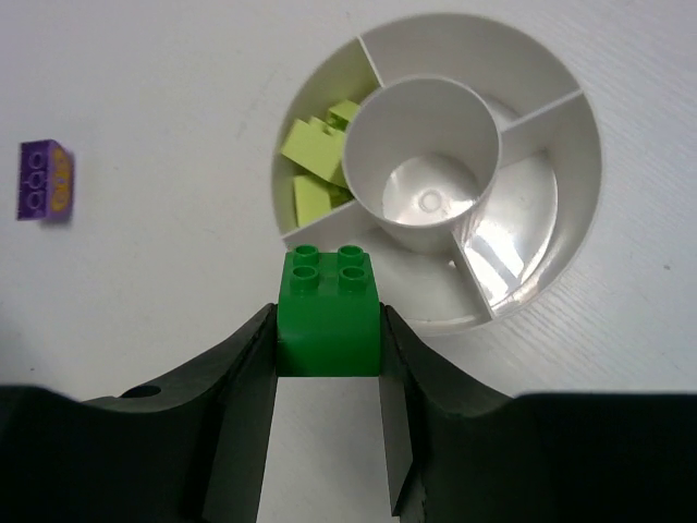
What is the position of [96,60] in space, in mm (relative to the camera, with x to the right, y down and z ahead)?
(-212, -174, 354)

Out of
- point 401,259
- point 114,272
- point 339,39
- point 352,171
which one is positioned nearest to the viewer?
point 352,171

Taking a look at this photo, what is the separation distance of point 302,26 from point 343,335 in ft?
0.89

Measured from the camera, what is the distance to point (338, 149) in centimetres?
20.2

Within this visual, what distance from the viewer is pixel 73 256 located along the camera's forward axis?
0.34 metres

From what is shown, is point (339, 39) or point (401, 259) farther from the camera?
point (339, 39)

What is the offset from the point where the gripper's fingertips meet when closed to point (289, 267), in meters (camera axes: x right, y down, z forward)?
(-0.015, -0.017, 0.004)

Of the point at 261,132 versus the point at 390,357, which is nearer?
the point at 390,357

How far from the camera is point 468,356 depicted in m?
0.27

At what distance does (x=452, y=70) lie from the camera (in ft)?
0.74

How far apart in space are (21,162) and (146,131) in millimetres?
103

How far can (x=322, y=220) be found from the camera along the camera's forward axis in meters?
0.20

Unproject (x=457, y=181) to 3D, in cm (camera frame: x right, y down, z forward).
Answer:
(6.5, -5.2, 25.5)

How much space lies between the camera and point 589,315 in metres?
0.26

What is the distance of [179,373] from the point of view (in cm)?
8.8

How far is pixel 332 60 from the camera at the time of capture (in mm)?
206

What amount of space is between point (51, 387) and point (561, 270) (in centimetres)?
38.1

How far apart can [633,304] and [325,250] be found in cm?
18.6

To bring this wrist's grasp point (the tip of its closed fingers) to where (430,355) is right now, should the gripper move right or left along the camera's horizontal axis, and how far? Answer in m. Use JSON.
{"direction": "right", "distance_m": 0.025}

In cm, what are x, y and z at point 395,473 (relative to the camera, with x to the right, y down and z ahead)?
(1.0, 4.4, 9.1)

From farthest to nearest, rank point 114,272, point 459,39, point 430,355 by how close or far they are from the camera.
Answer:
1. point 114,272
2. point 459,39
3. point 430,355

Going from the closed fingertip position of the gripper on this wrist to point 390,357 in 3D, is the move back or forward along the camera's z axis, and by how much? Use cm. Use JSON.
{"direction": "back", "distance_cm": 4.1}

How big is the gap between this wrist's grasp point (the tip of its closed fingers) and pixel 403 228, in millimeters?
47

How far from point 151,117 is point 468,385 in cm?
34.3

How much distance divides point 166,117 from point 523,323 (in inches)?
11.95

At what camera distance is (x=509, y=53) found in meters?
0.20

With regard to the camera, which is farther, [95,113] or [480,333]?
[95,113]
